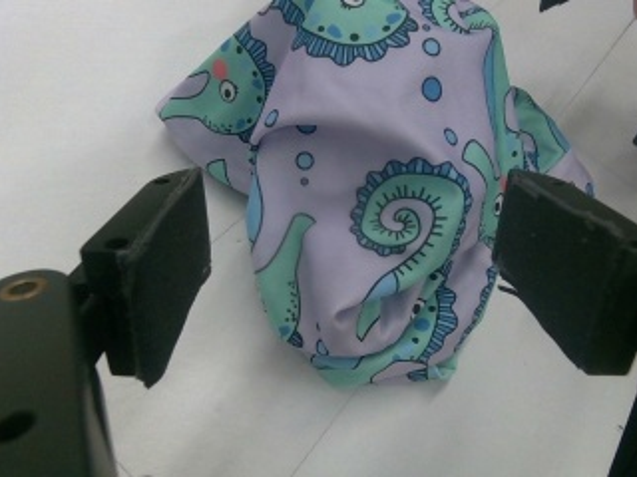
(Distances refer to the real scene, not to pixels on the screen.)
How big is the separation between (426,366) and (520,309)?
0.076 metres

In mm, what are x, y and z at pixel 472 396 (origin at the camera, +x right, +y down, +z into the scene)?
(69, 71, 192)

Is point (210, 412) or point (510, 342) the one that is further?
point (510, 342)

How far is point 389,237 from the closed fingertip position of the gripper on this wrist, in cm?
4.3

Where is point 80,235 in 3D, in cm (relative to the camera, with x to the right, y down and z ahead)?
(-10.4, -0.1, 19.0)

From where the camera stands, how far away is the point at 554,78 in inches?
12.49

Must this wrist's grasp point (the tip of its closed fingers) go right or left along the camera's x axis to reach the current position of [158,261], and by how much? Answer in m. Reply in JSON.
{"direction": "left", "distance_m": 0.037}

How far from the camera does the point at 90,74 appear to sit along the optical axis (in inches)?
9.13

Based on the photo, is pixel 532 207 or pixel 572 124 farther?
pixel 572 124

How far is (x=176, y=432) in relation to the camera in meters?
0.163

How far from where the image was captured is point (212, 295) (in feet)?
0.623

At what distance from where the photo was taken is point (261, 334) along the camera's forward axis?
18.6cm

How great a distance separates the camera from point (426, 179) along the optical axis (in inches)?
5.51

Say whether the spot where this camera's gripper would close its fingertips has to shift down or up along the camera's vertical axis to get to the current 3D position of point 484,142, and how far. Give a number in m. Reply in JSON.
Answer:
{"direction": "up", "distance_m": 0.029}

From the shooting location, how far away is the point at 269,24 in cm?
16.5

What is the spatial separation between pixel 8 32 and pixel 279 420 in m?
0.246

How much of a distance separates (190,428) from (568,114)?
30.9 cm

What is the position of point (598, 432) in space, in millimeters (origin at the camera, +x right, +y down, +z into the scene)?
(129, 90, 196)

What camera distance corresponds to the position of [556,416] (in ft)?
0.642

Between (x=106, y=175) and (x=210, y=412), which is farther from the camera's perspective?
(x=106, y=175)

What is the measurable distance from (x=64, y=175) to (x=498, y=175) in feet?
0.627

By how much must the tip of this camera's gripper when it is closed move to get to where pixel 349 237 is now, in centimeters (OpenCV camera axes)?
(0.4, 0.4, 4.2)

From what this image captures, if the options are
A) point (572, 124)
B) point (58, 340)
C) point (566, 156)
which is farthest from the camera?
point (572, 124)

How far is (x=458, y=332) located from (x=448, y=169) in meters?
0.071

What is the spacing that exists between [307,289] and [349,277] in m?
0.018

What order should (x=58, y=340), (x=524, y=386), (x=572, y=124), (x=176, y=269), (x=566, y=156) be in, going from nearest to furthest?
(x=58, y=340) → (x=176, y=269) → (x=524, y=386) → (x=566, y=156) → (x=572, y=124)

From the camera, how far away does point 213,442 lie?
6.44 inches
